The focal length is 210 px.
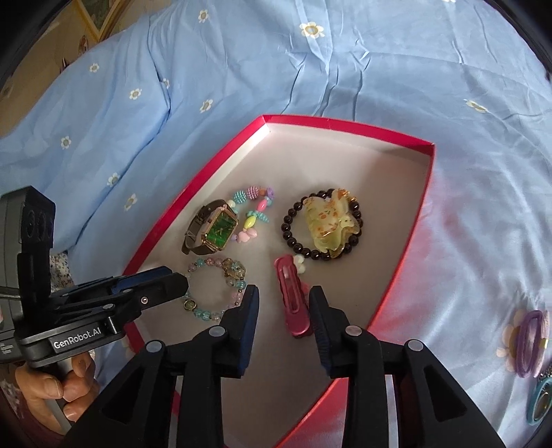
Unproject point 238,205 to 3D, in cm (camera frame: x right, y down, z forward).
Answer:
(-4.0, -3.0, 20.1)

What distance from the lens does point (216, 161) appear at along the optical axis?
0.732 feet

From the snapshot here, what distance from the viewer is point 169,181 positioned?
31.6 cm

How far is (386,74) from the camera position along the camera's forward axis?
24.7cm

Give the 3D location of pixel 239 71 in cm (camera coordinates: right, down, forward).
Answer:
(-9.5, -38.4, 37.6)

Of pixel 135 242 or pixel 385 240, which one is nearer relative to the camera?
pixel 385 240

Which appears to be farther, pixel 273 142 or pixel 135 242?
pixel 135 242

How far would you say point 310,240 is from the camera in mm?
156

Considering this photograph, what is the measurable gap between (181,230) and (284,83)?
341 mm

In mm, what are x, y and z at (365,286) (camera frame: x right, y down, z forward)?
(54, 33, 127)

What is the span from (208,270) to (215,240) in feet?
0.09

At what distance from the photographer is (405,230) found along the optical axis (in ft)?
0.44

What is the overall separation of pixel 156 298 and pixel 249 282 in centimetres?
7.0

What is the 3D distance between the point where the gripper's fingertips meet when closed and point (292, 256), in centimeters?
3.0

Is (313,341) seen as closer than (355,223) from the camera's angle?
Yes

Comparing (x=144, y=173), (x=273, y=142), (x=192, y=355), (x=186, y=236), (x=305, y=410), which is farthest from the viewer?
(x=144, y=173)

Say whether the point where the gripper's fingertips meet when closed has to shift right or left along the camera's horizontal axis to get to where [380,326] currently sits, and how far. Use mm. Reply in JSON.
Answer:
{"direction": "right", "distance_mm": 58}

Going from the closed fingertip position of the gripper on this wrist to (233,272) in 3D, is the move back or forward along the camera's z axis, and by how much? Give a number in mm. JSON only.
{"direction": "forward", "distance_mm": 33}

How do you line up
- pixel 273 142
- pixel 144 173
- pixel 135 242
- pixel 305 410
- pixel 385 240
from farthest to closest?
pixel 144 173, pixel 135 242, pixel 273 142, pixel 385 240, pixel 305 410

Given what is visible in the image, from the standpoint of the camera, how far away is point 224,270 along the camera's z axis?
0.17 metres

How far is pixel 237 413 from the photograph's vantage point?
10.4 centimetres

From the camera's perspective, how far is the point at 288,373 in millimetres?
112

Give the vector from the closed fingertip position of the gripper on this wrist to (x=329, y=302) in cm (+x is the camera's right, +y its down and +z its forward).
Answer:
(3.1, 0.7, 0.1)

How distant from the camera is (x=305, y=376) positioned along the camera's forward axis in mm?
108

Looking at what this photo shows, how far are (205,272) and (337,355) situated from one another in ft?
0.45

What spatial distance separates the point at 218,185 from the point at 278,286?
0.475 feet

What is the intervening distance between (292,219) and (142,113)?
68.3 cm
